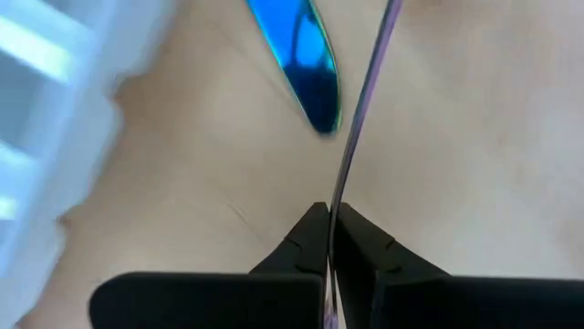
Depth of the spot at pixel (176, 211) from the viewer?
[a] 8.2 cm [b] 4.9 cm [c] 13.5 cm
c
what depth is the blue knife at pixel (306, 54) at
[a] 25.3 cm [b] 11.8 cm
b
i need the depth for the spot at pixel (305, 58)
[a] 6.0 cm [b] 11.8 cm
b
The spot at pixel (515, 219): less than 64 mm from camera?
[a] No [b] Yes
a
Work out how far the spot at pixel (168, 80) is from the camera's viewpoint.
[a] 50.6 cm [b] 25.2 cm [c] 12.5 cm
c
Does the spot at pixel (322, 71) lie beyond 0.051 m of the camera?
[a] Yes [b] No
a
